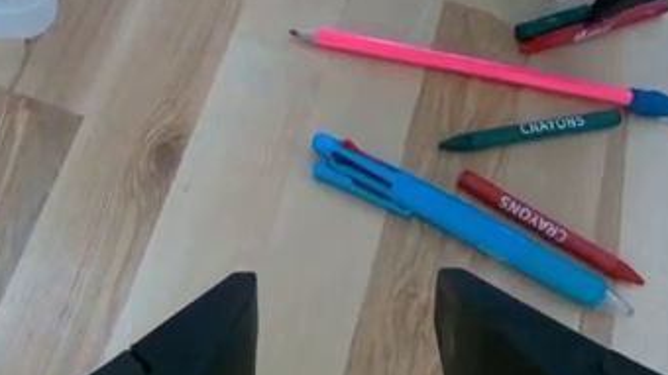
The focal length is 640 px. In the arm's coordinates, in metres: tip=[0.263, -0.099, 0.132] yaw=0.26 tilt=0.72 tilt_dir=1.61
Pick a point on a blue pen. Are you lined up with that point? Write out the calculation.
Blue pen: pixel (458, 209)
Where the gripper would land if it went straight down: (254, 367)
Offset right in the picture ≈ 0.080 m
Offset up in the picture ≈ 0.061 m
Picture right, in the arm's axes = (cos(yaw), sin(yaw)) = (cos(0.26), sin(0.26)) = (0.966, 0.257)
Picture up, in the arm's axes = (-sin(yaw), cos(yaw)) = (-0.257, 0.966)
Move = offset right * picture right + offset up * picture up = 0.080 * (0.966, 0.257) + 0.061 * (-0.257, 0.966) = (0.062, 0.079) m
New position = tip + move = (0.263, -0.099) + (0.062, 0.079) = (0.325, -0.020) m
Distance to move = sqrt(0.062^2 + 0.079^2) = 0.100 m
Lined up (within 0.02 m)? 0.100 >= 0.02, so no
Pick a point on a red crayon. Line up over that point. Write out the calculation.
Red crayon: pixel (547, 224)
Where the gripper would land if it went straight down: (254, 367)
Offset right in the picture ≈ 0.121 m
Offset up in the picture ≈ 0.058 m
Picture right, in the arm's axes = (cos(yaw), sin(yaw)) = (cos(0.26), sin(0.26)) = (0.966, 0.257)
Picture up, in the arm's axes = (-sin(yaw), cos(yaw)) = (-0.257, 0.966)
Move = offset right * picture right + offset up * picture up = 0.121 * (0.966, 0.257) + 0.058 * (-0.257, 0.966) = (0.102, 0.087) m
New position = tip + move = (0.263, -0.099) + (0.102, 0.087) = (0.365, -0.012) m
Distance to move = sqrt(0.102^2 + 0.087^2) = 0.134 m
Already lined up (within 0.02 m)? 0.134 >= 0.02, so no
